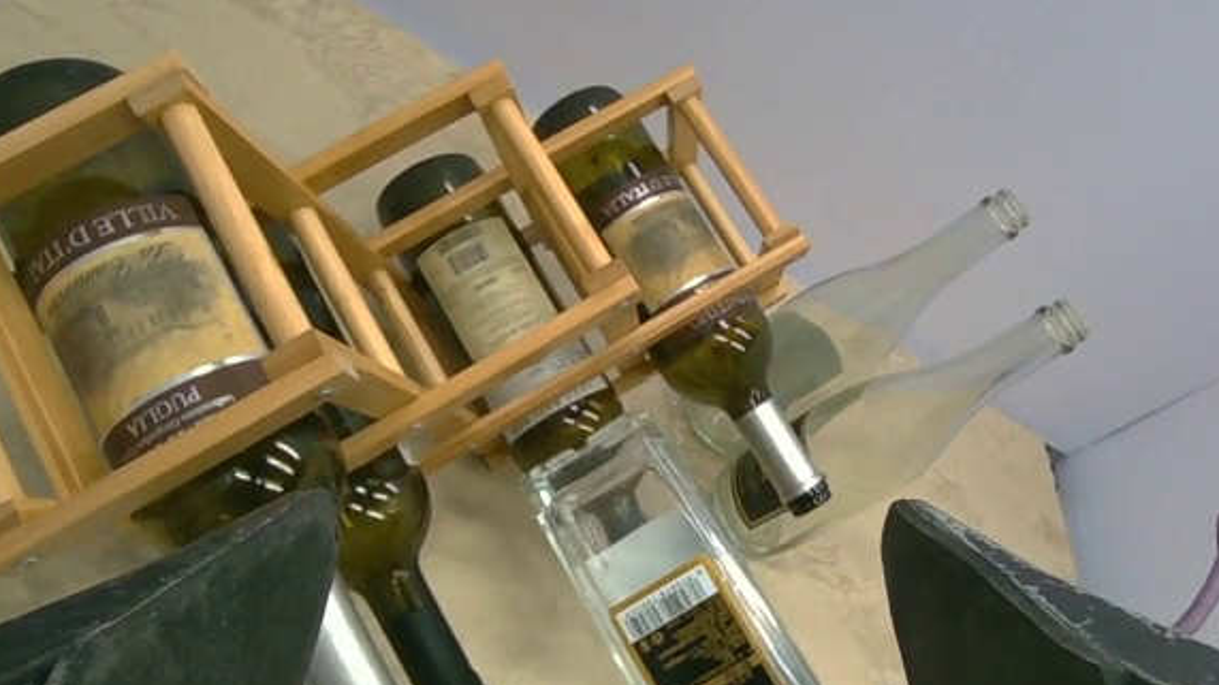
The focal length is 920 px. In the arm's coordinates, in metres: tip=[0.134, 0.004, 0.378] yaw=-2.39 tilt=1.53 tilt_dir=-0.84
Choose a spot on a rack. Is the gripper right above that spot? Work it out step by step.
Rack: pixel (227, 220)
Where the gripper would land: below the picture
Error right in the picture ≈ -0.065 m
Error up in the picture ≈ 0.152 m
Picture right, in the arm's axes = (cos(yaw), sin(yaw)) = (cos(-2.39), sin(-2.39)) = (-0.731, -0.683)
Picture up, in the arm's axes = (-sin(yaw), cos(yaw)) = (0.683, -0.731)
Move = error right × picture right + error up × picture up = -0.065 × (-0.731, -0.683) + 0.152 × (0.683, -0.731) = (0.151, -0.067) m
Target = tip + move = (0.134, 0.004) + (0.151, -0.067) = (0.285, -0.063) m
Distance to move = √(0.151² + (-0.067)²) = 0.165 m
Lined up (within 0.02 m)? 0.165 ≥ 0.02, so no
